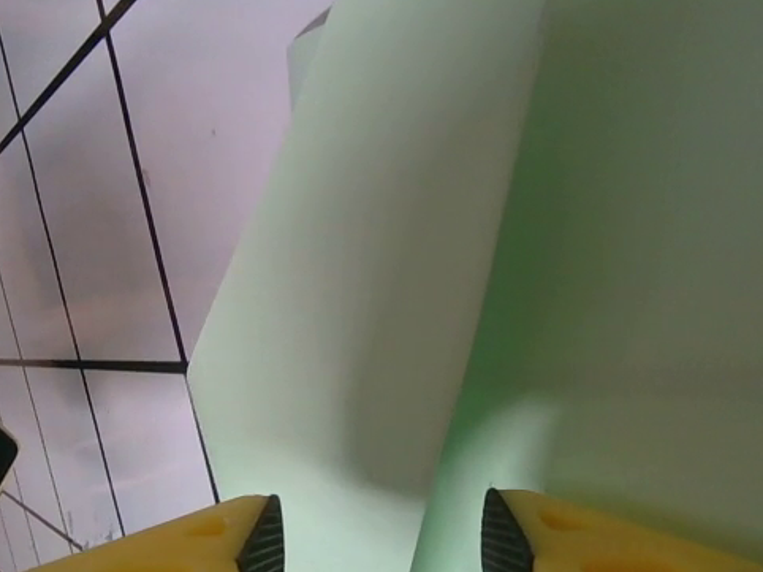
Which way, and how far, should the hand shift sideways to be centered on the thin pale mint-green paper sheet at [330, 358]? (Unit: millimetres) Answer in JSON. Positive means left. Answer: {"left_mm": 10}
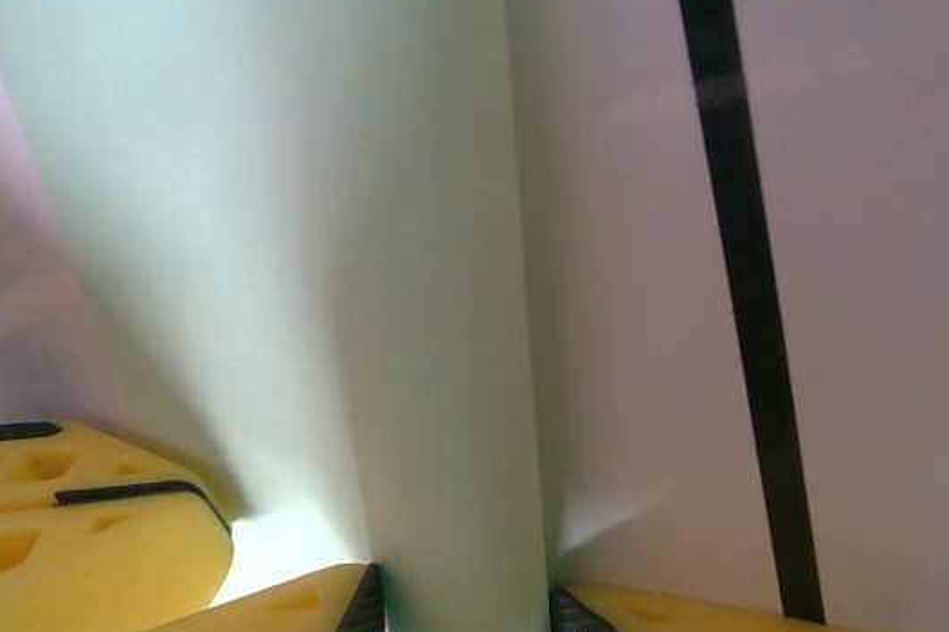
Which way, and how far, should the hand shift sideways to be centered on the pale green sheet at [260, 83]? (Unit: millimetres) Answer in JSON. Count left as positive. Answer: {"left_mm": 23}
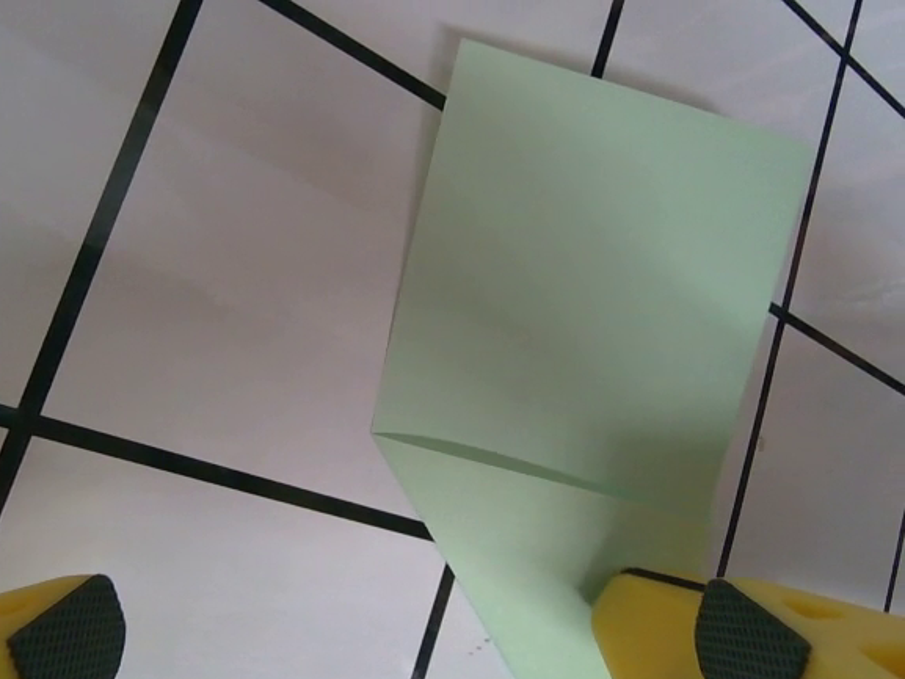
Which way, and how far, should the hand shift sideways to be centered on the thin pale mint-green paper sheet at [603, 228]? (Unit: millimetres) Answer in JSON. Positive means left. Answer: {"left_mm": -55}
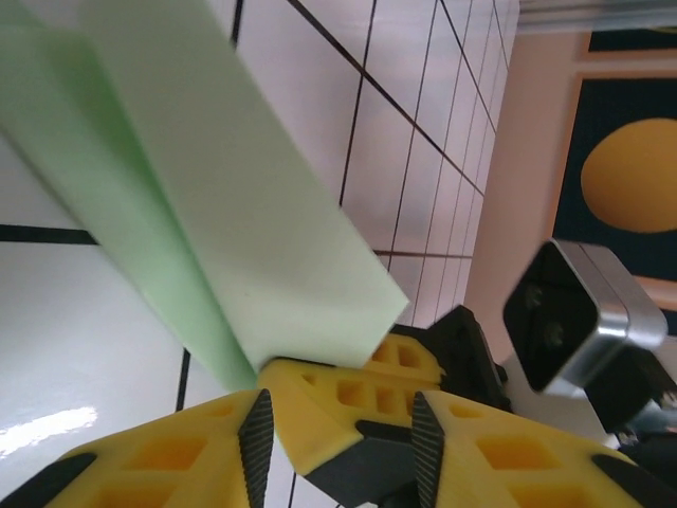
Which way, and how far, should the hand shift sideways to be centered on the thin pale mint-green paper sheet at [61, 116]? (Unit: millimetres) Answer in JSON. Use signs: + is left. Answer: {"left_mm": 68}
